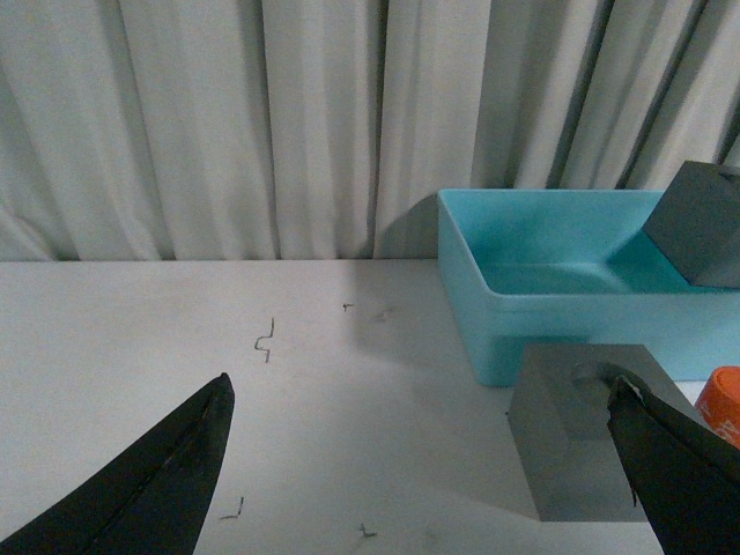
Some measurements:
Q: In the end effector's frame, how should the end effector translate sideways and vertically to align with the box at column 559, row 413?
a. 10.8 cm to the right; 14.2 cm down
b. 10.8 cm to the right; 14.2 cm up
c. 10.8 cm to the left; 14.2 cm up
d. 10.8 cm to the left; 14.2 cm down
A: a
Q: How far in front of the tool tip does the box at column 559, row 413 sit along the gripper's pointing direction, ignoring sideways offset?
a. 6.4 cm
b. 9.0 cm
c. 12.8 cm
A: c
